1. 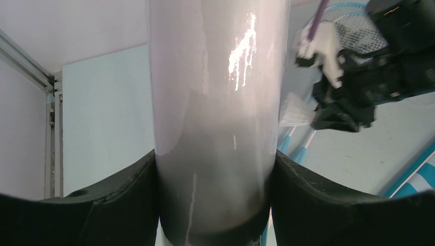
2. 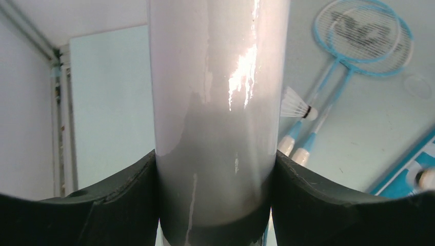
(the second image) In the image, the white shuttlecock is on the right.
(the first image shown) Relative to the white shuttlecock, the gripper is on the left.
